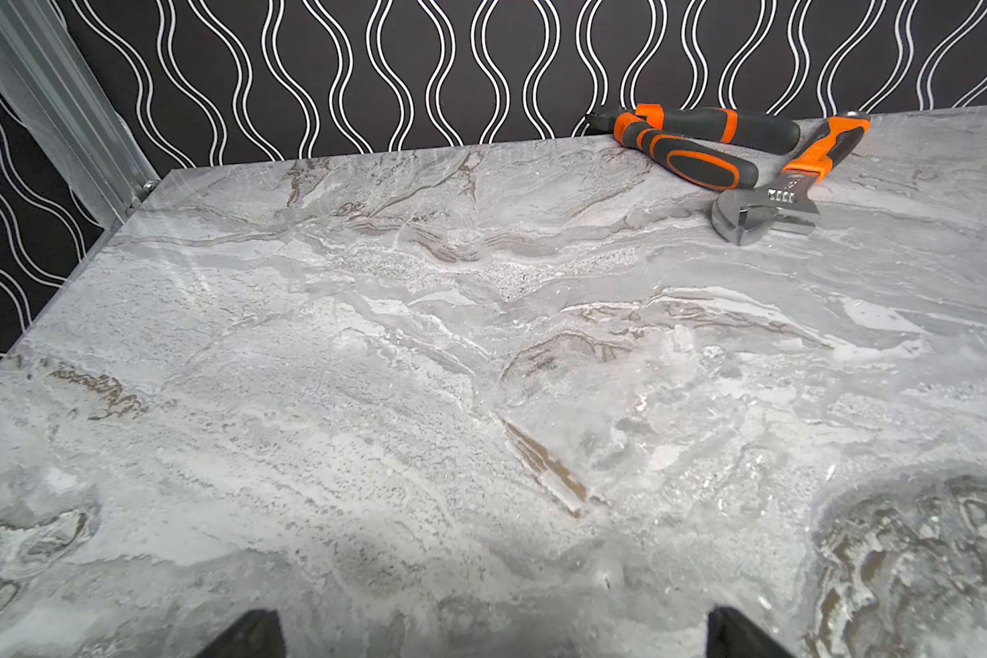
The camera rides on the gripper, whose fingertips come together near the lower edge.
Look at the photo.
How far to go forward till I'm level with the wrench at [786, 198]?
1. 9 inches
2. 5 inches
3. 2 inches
1. 9 inches
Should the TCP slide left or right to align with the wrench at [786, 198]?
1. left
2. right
2. right
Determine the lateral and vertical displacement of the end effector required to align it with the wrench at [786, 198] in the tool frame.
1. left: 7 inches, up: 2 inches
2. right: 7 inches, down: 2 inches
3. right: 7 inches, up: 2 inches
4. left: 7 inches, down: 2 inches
3. right: 7 inches, up: 2 inches
